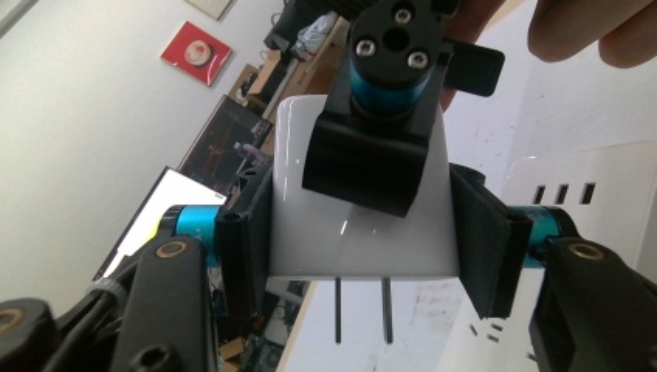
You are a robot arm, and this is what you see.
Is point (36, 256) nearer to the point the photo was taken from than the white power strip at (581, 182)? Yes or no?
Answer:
no
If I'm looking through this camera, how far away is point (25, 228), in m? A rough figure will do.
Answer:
about 2.39 m
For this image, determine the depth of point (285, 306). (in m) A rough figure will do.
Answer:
about 2.49 m
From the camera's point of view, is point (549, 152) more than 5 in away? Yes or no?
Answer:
yes
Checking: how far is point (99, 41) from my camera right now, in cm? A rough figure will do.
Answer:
about 266 cm
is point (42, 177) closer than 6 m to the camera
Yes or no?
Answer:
yes
